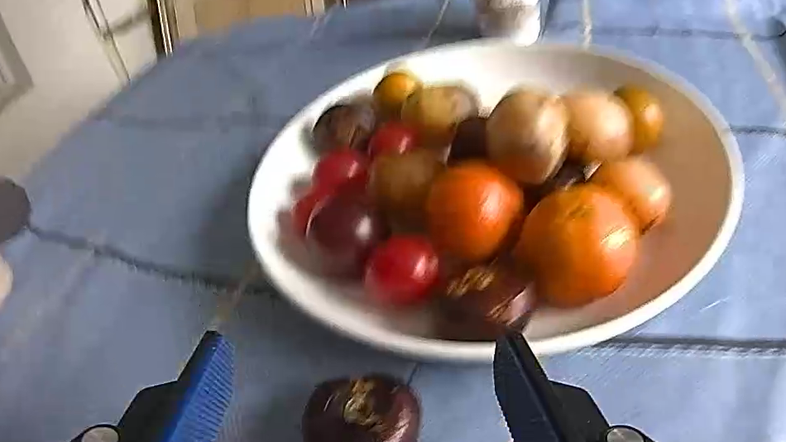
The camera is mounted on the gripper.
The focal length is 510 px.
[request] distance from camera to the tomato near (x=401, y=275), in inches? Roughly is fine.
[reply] 8 in
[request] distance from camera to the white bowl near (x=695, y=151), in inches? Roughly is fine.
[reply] 9 in
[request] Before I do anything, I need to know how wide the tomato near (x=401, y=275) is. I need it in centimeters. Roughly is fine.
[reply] 3 cm
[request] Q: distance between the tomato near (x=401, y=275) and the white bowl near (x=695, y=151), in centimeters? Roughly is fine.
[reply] 17 cm
